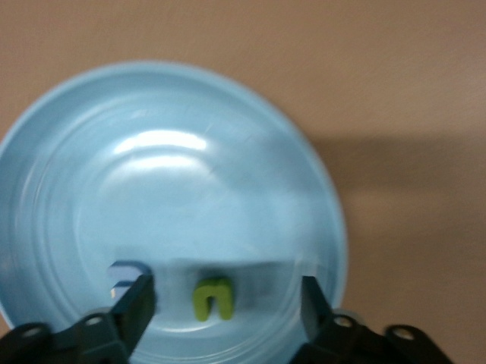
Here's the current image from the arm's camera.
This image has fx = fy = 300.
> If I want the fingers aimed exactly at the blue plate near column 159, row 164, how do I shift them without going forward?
39 millimeters left and 73 millimeters up to line up with the blue plate.
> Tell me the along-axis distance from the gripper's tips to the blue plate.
Roughly 11 millimeters ahead of the tips.
